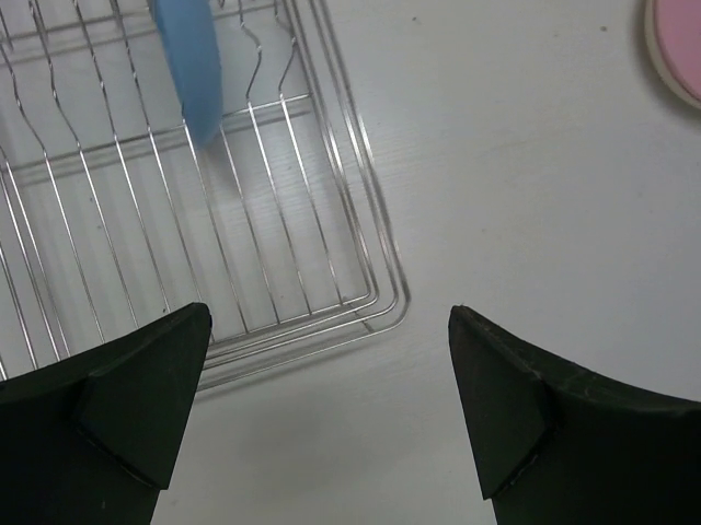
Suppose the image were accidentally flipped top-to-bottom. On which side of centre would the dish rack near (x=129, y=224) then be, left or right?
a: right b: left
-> b
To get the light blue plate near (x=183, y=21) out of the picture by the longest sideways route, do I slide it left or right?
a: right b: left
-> a
